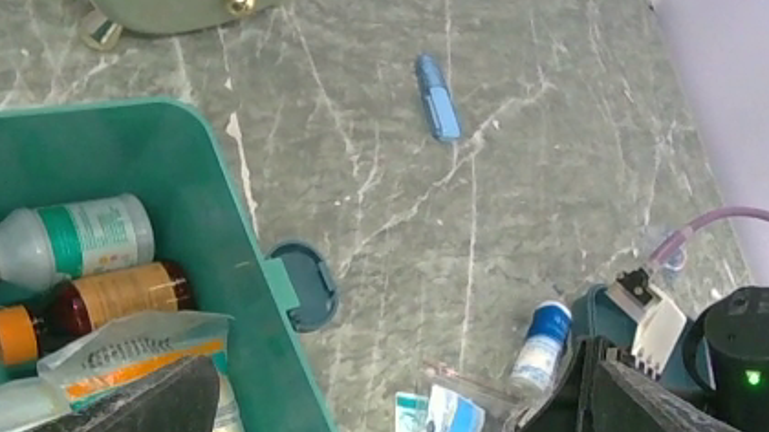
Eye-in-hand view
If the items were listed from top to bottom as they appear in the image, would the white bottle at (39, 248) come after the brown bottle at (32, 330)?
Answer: No.
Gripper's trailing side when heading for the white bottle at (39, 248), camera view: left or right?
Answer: Right.
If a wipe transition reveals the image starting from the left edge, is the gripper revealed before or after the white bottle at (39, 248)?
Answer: After.
